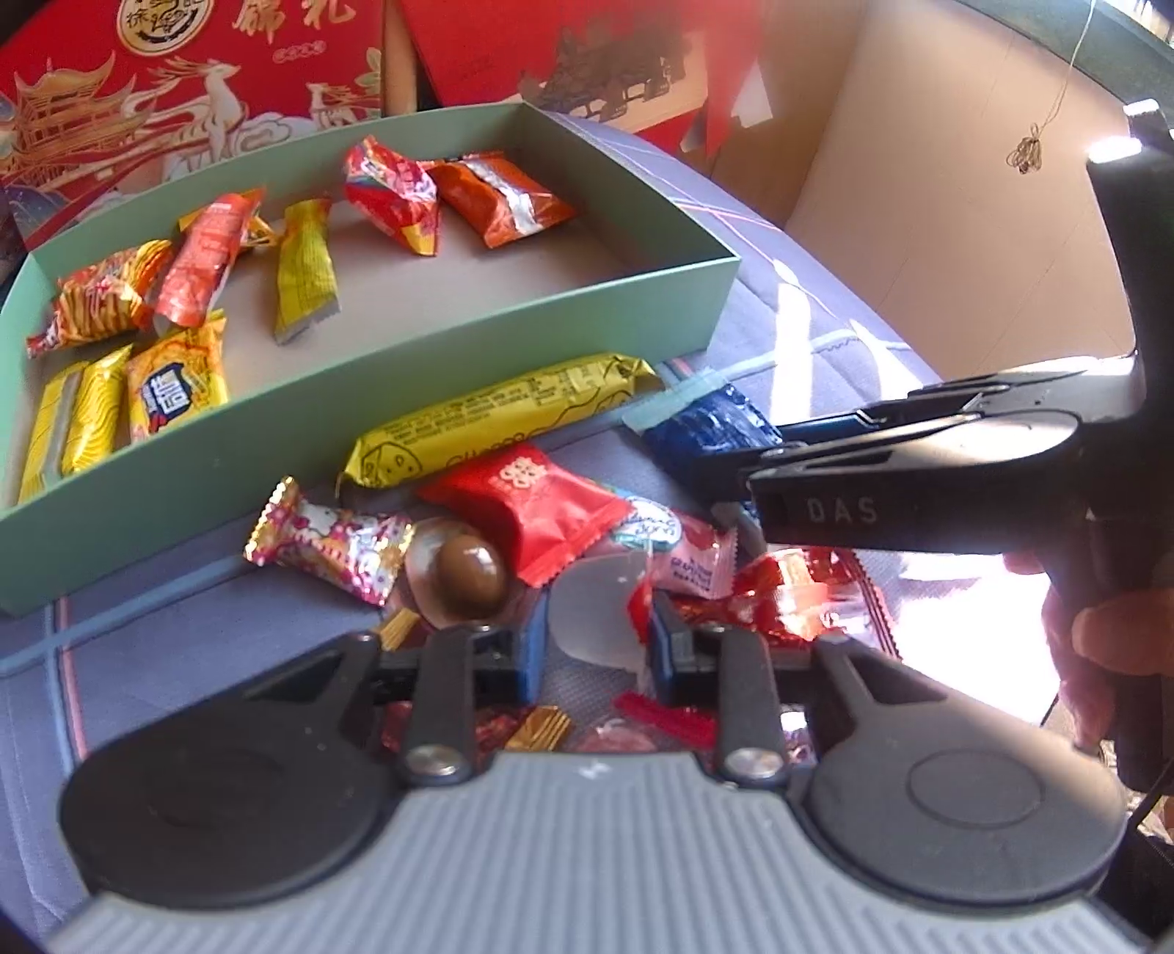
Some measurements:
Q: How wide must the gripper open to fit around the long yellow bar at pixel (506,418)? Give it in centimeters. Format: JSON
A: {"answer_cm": 2.3}
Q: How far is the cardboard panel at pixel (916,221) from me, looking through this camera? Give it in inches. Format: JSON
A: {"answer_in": 40.2}
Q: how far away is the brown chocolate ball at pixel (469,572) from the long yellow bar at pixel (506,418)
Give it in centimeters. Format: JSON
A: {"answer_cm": 5.8}
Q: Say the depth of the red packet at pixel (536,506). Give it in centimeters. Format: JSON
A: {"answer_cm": 18.3}
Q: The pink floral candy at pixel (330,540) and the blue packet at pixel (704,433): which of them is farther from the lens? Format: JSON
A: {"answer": "blue packet"}
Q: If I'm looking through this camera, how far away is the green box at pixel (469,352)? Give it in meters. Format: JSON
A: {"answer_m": 0.191}
